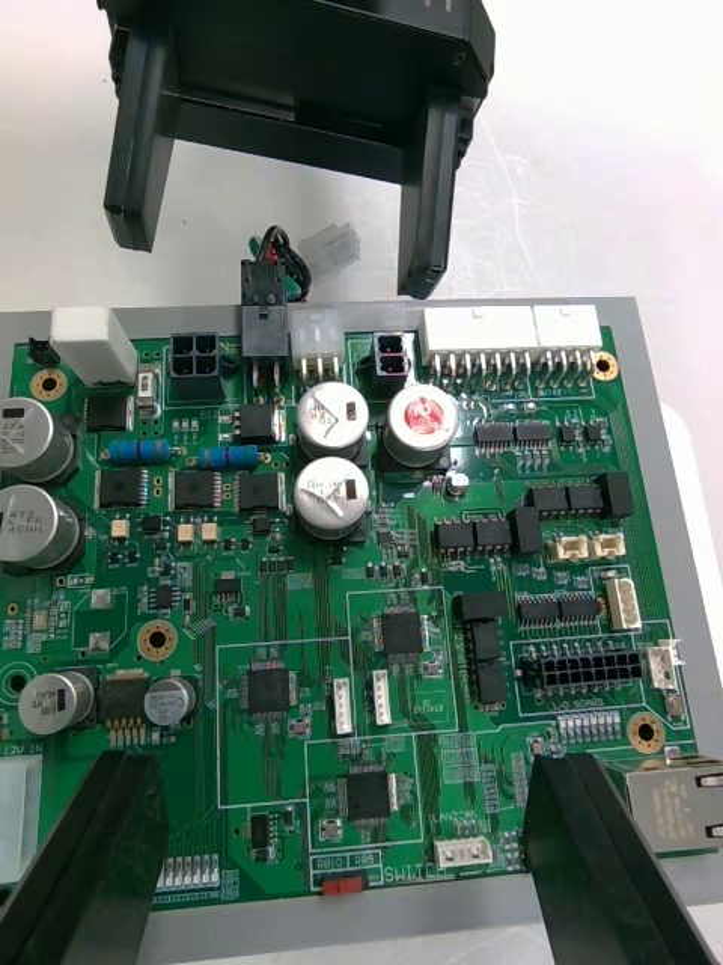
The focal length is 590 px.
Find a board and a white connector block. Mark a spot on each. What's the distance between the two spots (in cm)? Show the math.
Board: pixel (262, 778), depth ≈ 13.6 cm
White connector block: pixel (624, 608), depth ≈ 15.0 cm
Difference in the image plane ≈ 9.7 cm
Depth difference = 15.0 - 13.6 = 1.4 cm
Straight-line distance = √(difference in the image plane² + depth difference²) = √(9.7² + 1.4²) = 9.8 cm
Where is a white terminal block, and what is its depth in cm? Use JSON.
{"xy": [97, 347], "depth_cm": 14.0}
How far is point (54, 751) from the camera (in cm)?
13.5
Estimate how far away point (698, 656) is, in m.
0.15
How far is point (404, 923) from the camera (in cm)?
13.0
